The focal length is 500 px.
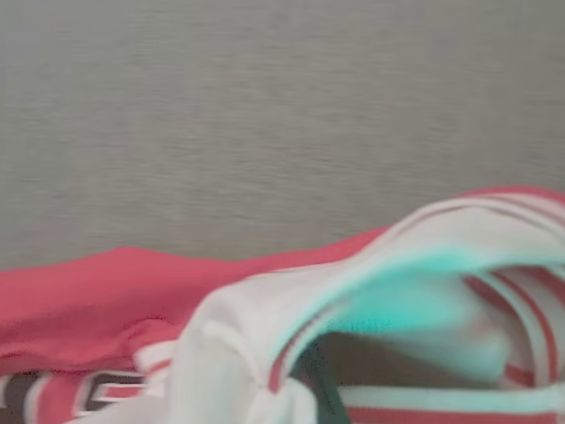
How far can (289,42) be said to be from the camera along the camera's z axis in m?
0.257

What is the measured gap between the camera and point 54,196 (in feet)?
0.750

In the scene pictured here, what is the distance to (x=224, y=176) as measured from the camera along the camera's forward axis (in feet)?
0.722

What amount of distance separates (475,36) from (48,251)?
0.702 ft

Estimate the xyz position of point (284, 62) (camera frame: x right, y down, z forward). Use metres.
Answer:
(0.001, -0.069, 0.250)

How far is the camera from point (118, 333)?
18.1 centimetres

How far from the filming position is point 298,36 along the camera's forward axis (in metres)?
0.259

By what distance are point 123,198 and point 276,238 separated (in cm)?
7.3

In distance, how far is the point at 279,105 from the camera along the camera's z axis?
0.775 ft

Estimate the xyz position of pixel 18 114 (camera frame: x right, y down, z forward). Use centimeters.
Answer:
(-13.5, -5.0, 26.1)

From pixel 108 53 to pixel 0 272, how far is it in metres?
0.127

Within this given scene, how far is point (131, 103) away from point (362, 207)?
0.414 ft

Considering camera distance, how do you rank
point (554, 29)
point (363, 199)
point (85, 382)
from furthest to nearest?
point (554, 29) > point (363, 199) > point (85, 382)

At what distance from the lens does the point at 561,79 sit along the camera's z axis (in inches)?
8.77

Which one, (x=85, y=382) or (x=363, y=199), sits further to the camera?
(x=363, y=199)

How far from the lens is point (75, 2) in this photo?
30.4 centimetres

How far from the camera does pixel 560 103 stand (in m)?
0.216

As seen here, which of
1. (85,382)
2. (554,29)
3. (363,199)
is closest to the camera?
(85,382)

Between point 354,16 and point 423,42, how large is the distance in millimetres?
38

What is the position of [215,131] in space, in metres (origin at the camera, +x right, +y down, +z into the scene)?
(-0.031, -0.036, 0.233)

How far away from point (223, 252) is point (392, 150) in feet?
0.269

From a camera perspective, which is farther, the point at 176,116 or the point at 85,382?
the point at 176,116
